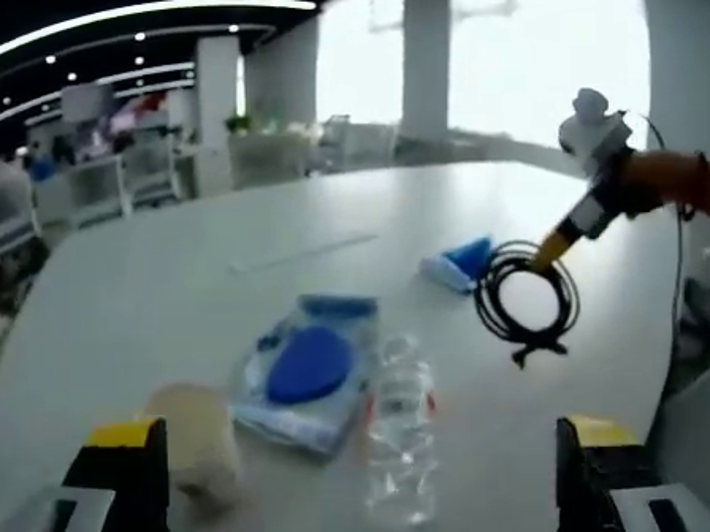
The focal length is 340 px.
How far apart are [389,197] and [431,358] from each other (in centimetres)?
66.3

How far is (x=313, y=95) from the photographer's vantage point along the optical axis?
4.248 m

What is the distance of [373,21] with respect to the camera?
3.006 m

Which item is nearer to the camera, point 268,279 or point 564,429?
point 564,429

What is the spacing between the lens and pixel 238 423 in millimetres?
261

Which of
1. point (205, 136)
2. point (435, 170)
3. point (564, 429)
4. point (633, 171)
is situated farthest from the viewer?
point (205, 136)

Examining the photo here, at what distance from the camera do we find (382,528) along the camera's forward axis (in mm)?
178

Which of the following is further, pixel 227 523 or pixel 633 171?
pixel 633 171

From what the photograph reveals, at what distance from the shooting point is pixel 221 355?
0.342 meters

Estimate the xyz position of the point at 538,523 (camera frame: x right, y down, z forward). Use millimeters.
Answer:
(133, 185, 163)

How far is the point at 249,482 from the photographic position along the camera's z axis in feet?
0.685

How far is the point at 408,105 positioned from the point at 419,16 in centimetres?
94.7

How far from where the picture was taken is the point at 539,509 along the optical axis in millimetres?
174

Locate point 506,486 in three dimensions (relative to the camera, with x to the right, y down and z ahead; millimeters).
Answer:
(116, 168, 198)

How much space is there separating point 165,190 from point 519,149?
2.893 m

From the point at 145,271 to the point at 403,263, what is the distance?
462mm

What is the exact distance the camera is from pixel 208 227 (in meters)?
0.728

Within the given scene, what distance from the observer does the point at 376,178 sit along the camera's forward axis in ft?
3.925

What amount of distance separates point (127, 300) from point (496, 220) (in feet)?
2.632

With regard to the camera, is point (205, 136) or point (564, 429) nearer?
point (564, 429)

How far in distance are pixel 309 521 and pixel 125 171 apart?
9.863ft

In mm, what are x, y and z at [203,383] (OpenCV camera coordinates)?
(-154, 118, 302)

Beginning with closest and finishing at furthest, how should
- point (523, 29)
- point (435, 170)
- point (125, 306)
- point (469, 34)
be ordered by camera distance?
1. point (125, 306)
2. point (435, 170)
3. point (523, 29)
4. point (469, 34)
